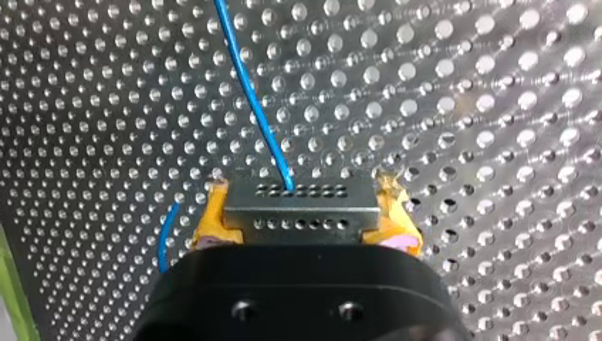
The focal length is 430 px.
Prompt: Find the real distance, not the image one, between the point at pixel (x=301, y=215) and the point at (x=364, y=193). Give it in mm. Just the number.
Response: 19

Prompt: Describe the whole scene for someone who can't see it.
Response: A camera looks down past a black gripper body at a shiny metal surface covered in rows of holes. At the gripper's end is a grey metal piece with small holes, with worn yellow-orange material on either side of it. A thin blue cable runs up from the middle of the view, another bit of blue shows at the left, and there is a strip of green at the lower left edge.

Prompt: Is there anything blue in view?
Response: Yes, a thin blue cable.

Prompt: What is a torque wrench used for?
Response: Tightening bolts to a set torque.

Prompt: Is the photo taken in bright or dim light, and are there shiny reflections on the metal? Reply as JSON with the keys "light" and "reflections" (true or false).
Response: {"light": "bright", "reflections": true}

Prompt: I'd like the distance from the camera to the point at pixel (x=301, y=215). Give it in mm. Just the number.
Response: 116

